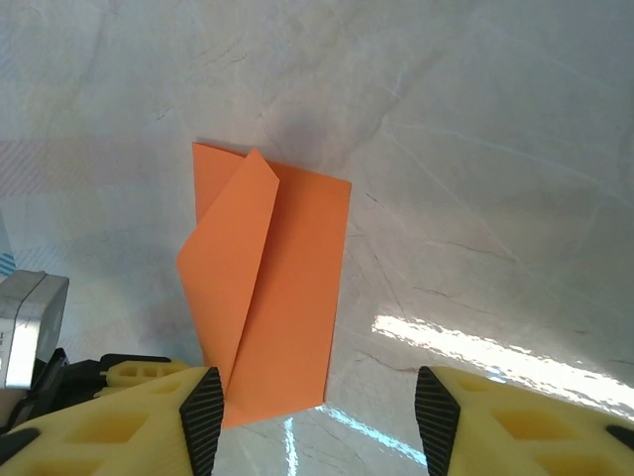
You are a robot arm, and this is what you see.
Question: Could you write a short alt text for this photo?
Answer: A folded orange sheet lies on a grey, marble-like surface beneath yellow and black gripper fingers.

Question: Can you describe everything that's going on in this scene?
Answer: An orange sheet with one side folded over rests on a grey surface with pale veins and a bright streak of reflected light. Two yellow gripper fingers with ridged black pads reach in from the bottom, and a silver and black object shows at the left edge.

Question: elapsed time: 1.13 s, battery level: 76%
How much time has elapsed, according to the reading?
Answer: The elapsed time is 1.13 s.

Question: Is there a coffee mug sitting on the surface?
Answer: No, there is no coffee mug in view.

Question: Could you estimate how far the paper at (282,297) is from the fingertips of the gripper, in inches? Reply in plain English.
Answer: The gap between the jaw tips and the paper at (282,297) is about 3.2in.

